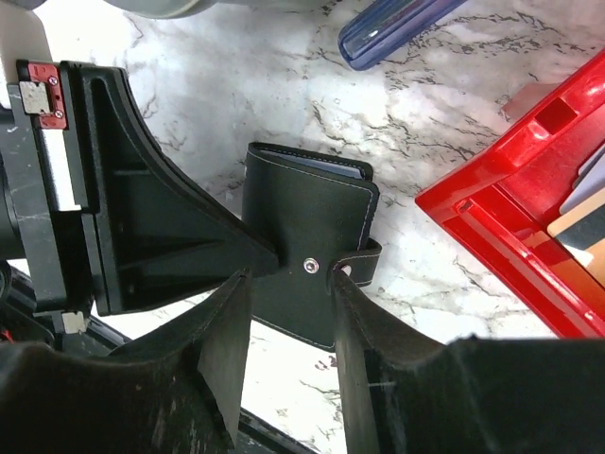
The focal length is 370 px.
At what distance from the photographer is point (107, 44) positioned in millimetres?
233

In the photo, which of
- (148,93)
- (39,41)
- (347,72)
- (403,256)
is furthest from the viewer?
(148,93)

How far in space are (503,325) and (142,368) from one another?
0.20 m

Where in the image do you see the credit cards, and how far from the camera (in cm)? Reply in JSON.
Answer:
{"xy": [579, 216], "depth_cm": 16.0}

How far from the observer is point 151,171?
0.15 m

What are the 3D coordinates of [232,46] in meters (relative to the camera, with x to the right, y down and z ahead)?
(-0.040, -0.101, 0.203)

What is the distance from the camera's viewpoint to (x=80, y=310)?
140mm

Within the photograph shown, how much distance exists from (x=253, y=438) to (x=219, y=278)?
0.20 m

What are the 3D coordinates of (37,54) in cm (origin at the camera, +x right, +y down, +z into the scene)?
(-9.3, -6.1, 12.7)

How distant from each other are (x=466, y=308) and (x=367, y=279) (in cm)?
5.8

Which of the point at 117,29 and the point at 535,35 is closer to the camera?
the point at 535,35

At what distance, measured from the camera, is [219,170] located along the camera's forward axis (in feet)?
0.77

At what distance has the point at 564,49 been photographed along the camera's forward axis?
5.91 inches

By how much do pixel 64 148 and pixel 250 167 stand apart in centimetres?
9.4

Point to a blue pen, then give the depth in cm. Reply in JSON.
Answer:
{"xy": [397, 26], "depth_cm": 15.6}

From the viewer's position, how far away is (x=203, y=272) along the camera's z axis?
7.19 inches

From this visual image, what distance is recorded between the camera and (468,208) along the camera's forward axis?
0.14 m

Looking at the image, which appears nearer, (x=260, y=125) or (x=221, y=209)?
(x=221, y=209)

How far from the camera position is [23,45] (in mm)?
121
